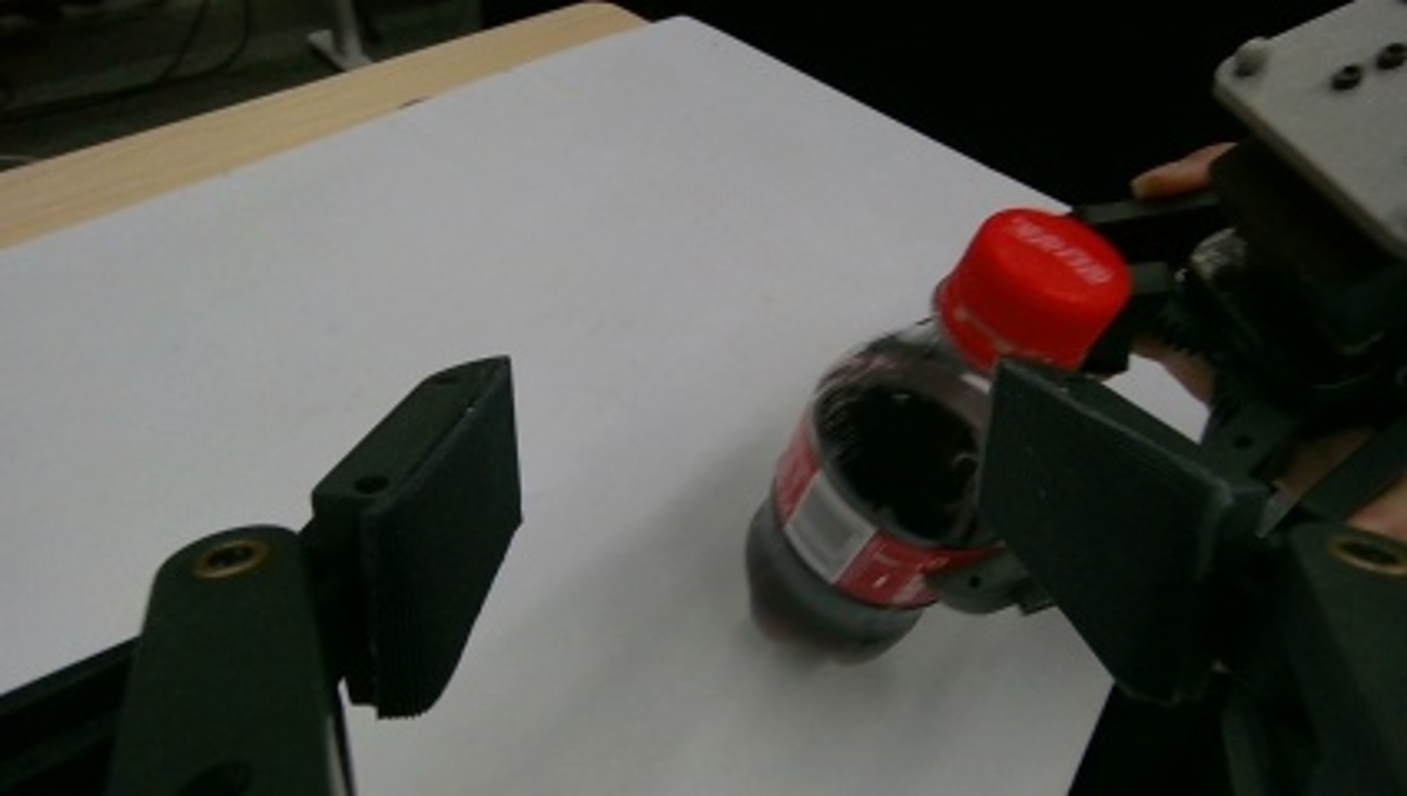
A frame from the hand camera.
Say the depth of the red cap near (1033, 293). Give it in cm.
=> 13 cm.
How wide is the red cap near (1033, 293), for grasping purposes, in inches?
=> 1 in.
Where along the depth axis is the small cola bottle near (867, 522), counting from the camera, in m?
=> 0.17 m.
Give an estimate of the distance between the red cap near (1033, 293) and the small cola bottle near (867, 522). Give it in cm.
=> 7 cm.
